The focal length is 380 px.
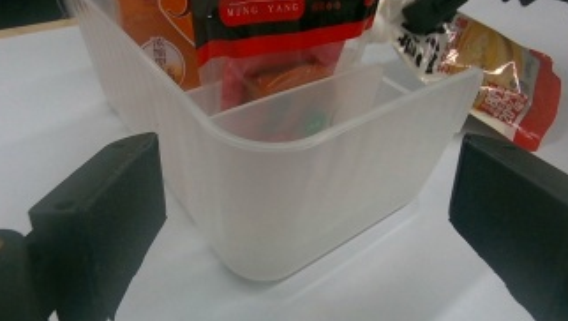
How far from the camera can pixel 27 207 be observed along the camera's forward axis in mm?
214

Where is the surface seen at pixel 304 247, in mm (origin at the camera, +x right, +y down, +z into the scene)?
(9, 39, 169)

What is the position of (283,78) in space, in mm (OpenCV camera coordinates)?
(0, -42, 195)

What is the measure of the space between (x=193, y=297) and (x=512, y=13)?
568 millimetres

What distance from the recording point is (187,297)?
0.178 metres

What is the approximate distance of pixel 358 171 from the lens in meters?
0.152

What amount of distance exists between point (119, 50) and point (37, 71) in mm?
200

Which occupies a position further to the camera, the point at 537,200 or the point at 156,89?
the point at 156,89

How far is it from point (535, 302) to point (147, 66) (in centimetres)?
14.4

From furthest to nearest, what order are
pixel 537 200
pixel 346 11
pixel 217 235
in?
pixel 346 11 → pixel 217 235 → pixel 537 200

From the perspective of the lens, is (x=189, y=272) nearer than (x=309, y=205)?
No

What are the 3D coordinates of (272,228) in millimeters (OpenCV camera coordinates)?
(-4, 26, 144)

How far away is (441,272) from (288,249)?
0.289 ft

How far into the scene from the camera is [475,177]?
3.38 inches

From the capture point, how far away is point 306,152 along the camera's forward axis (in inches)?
4.72

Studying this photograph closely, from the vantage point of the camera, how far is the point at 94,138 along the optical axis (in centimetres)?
26.4

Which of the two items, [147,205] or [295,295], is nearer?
[147,205]

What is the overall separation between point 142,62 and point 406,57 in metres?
0.207

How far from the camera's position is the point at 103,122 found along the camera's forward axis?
0.279 metres

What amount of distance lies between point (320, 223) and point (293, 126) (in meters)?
0.070

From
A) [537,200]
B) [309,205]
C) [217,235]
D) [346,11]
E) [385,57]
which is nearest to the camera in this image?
[537,200]

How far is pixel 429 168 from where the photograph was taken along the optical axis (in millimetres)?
203

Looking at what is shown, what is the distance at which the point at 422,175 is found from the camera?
20.3 centimetres
